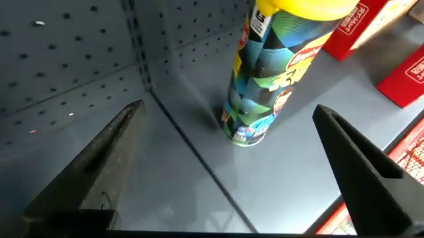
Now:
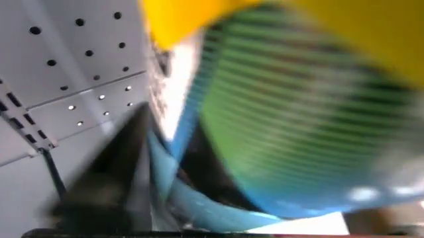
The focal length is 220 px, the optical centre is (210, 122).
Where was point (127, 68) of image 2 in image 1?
[195, 35]
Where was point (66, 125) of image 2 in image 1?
[161, 72]
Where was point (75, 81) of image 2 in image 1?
[170, 43]
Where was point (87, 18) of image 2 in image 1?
[182, 6]
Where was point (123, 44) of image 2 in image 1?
[195, 20]
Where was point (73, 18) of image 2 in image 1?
[176, 6]
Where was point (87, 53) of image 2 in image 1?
[179, 26]
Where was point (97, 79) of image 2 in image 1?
[180, 42]
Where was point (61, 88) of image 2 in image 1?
[163, 48]
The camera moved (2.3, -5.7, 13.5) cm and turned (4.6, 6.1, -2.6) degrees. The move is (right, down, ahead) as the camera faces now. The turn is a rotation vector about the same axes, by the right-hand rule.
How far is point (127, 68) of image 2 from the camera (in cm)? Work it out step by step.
Match in image 1: (195, 35)
Lens distortion: small
Corrected for the turn = (195, 35) rotated by (-4.6, -6.1, 2.6) degrees = (175, 53)
Disparity in x = 175 − 127 = 48 px
Pixels from centre = 175 − 210 = -35 px
Depth = (focal length × move right − pixels from centre × move ahead) / disparity = (220 × 2.3 − (-35) × 13.5) / 48 = (506 − (-472.5)) / 48 = 978.5 / 48 = 20.4 cm
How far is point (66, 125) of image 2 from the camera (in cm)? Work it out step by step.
Match in image 1: (161, 72)
Lens distortion: small
Corrected for the turn = (161, 72) rotated by (-4.6, -6.1, 2.6) degrees = (139, 86)
Disparity in x = 139 − 66 = 73 px
Pixels from centre = 139 − 210 = -71 px
Depth = (focal length × move right − pixels from centre × move ahead) / disparity = (220 × 2.3 − (-71) × 13.5) / 73 = (506 − (-958.5)) / 73 = 1464.5 / 73 = 20.1 cm
